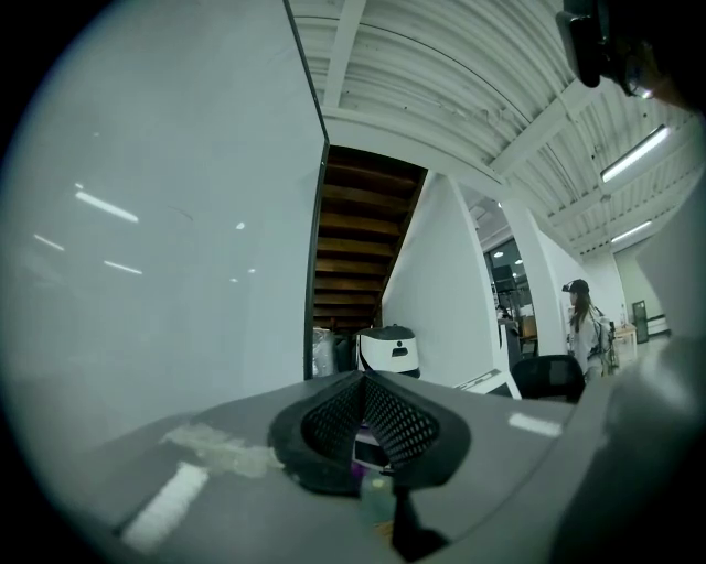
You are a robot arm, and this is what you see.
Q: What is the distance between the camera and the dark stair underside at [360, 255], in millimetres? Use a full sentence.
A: From the lens, the dark stair underside at [360, 255] is about 1927 mm away.
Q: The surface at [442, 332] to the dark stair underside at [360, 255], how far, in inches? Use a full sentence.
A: Measured point to point, the surface at [442, 332] and the dark stair underside at [360, 255] are 47.3 in apart.
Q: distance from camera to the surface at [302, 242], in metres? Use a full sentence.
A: In camera coordinates, the surface at [302, 242] has a depth of 0.199 m.
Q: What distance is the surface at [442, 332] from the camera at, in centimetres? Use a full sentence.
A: The camera is separated from the surface at [442, 332] by 130.5 cm.
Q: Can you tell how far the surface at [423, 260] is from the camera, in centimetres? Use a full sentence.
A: Relative to the camera, the surface at [423, 260] sits at a depth of 163.7 cm.
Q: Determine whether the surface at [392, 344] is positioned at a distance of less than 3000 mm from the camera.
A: yes
